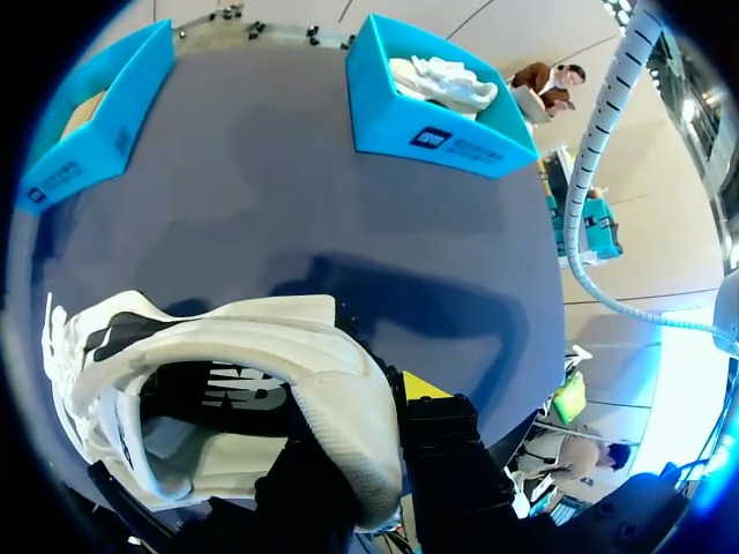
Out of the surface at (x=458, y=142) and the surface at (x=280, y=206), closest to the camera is the surface at (x=280, y=206).
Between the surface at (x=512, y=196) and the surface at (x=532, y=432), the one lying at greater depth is the surface at (x=532, y=432).
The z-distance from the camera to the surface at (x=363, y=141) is 34 cm.
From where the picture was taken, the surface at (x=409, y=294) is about 38 cm away.
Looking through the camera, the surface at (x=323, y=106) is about 34 cm away.
